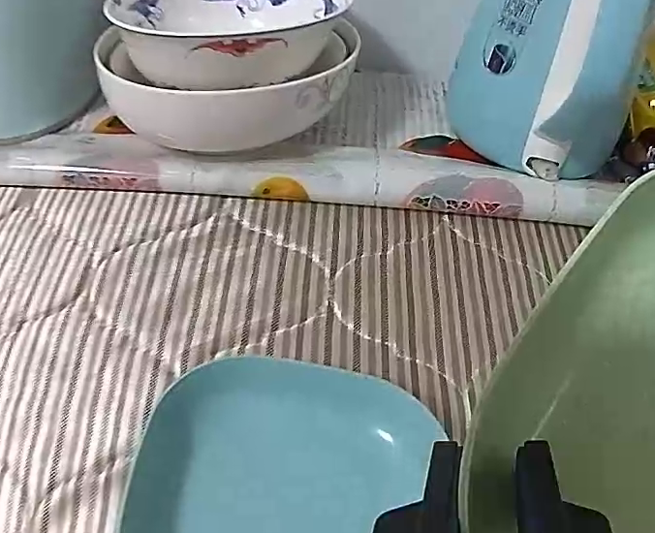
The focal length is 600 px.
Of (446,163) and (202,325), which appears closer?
(202,325)

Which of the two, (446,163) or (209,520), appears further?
(446,163)

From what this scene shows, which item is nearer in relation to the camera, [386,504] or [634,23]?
[386,504]

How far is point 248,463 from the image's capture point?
0.901 ft

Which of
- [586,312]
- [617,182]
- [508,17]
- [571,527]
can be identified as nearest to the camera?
[571,527]

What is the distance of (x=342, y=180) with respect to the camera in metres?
0.392

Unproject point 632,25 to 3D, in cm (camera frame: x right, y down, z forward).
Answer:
(16.8, -14.5, 29.3)

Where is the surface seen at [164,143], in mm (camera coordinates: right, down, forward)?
(-114, -82, 390)

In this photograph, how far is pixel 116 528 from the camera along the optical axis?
0.232 metres

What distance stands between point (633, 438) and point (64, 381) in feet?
0.942

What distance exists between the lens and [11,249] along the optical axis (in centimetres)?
36.3

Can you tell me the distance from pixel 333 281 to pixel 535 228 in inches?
6.11

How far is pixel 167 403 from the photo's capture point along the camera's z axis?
275 mm

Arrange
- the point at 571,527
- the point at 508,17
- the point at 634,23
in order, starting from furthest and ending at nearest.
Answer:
the point at 508,17, the point at 634,23, the point at 571,527

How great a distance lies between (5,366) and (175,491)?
0.136 metres

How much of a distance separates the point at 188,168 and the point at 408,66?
0.829 ft

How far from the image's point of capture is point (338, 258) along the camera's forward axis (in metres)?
0.375

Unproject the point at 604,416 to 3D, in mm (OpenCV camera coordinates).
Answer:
(64, 35, 125)

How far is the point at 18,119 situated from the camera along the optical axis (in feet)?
1.372

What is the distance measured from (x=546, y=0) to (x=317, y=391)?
0.945 feet

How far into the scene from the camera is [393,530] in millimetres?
89

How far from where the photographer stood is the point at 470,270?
37.5cm

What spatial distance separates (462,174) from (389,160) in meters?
0.052
